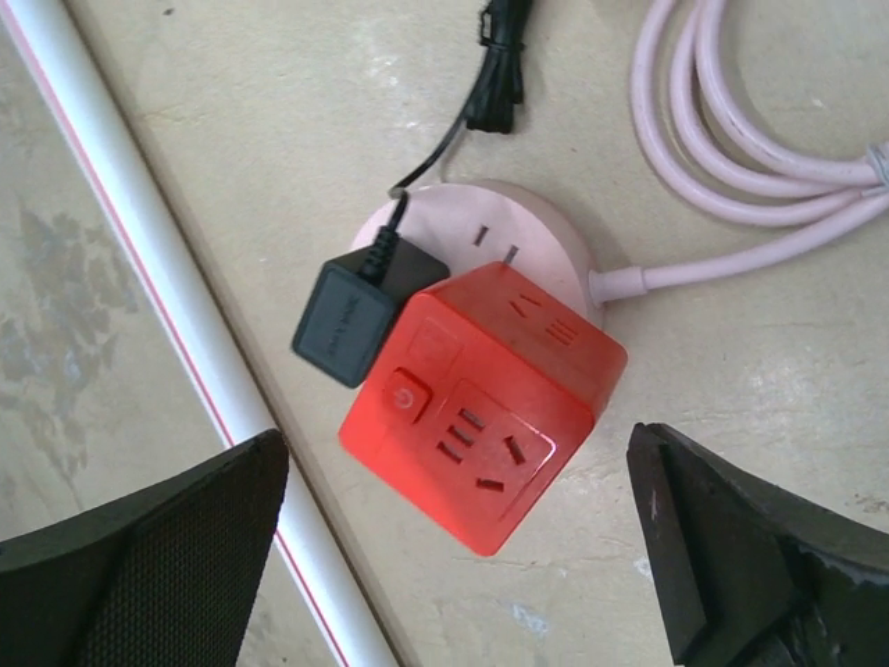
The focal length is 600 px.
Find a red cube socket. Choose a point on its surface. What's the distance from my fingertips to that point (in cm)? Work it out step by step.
Where the fingertips would meet: at (467, 437), depth ≈ 14.8 cm
Red cube socket: at (496, 371), depth ≈ 15.4 cm
Ahead = object depth − fingertip depth = 15.4 − 14.8 = 0.6 cm
Right of the fingertips ≈ 0.7 cm
Down from the fingertips ≈ -1.6 cm
Distance = √(ahead² + right² + down²) = √(0.6² + 0.7² + (-1.6)²) = 1.8 cm
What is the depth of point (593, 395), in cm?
15.6
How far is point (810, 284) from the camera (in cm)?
20.4
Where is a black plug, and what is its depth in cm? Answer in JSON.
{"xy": [370, 281], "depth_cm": 17.5}
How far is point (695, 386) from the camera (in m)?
0.226
